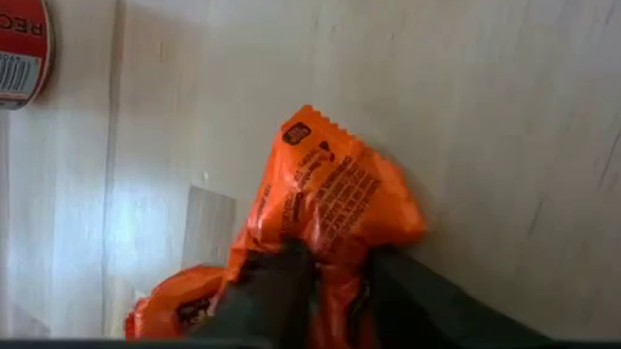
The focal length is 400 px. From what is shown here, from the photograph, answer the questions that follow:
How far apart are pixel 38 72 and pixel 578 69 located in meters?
0.20

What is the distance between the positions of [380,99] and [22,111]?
7.25 inches

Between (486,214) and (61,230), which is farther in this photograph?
(61,230)

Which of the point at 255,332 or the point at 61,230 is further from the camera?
the point at 61,230

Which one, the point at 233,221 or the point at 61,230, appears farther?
the point at 61,230

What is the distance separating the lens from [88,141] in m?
0.17

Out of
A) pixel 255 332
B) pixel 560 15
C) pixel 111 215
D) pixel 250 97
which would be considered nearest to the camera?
pixel 255 332

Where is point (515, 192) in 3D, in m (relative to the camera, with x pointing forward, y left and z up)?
(0.095, -0.049, -0.004)

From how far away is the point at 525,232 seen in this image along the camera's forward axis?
94 mm

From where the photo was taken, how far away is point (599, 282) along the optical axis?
88mm

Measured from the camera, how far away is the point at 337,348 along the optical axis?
0.10m

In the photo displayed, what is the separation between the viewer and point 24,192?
0.656ft

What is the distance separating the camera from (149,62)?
0.491 ft

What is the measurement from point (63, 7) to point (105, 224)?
9.7 centimetres

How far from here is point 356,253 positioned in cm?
9.6

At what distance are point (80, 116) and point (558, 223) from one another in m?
0.18

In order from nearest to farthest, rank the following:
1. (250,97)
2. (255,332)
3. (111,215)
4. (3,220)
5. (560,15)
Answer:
(255,332) < (560,15) < (250,97) < (111,215) < (3,220)

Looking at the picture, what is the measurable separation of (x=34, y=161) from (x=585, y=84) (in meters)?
0.23

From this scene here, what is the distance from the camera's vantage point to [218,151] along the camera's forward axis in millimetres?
137

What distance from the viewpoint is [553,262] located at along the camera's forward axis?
9.2cm

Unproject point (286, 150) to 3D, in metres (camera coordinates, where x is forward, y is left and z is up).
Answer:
(0.099, 0.006, 0.006)

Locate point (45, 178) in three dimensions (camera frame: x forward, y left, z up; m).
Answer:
(0.190, 0.130, -0.002)

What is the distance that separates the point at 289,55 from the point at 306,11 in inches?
0.53
